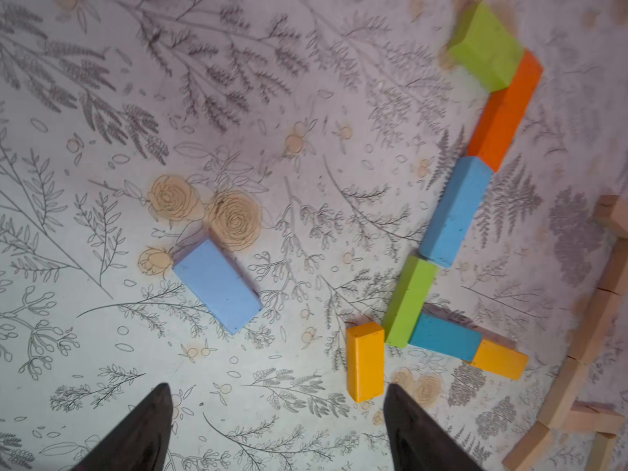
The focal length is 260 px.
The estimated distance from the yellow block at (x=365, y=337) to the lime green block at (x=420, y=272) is 7 cm.
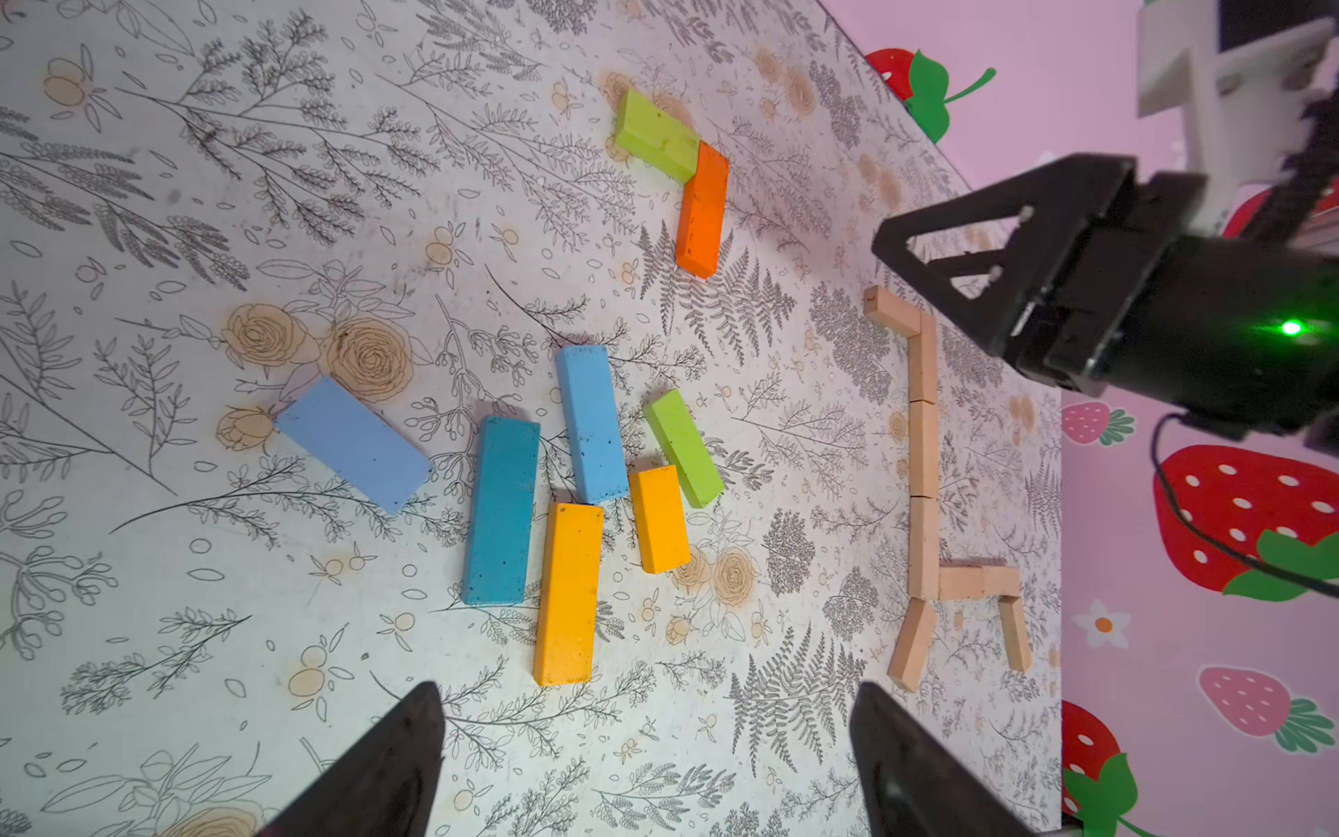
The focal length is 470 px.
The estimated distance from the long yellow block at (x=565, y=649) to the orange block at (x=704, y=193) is 29 cm.
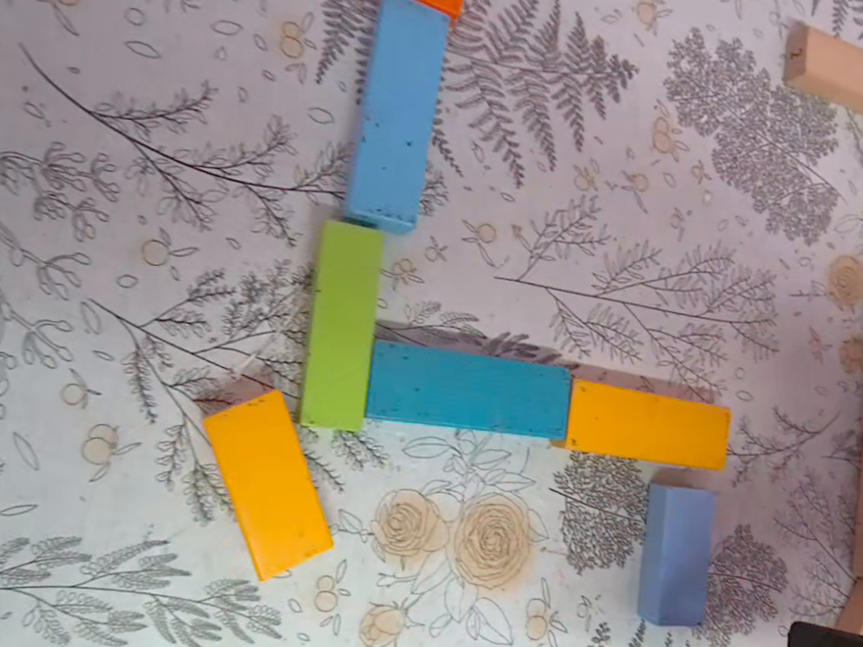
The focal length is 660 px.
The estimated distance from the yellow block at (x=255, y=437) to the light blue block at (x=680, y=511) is 20 cm.
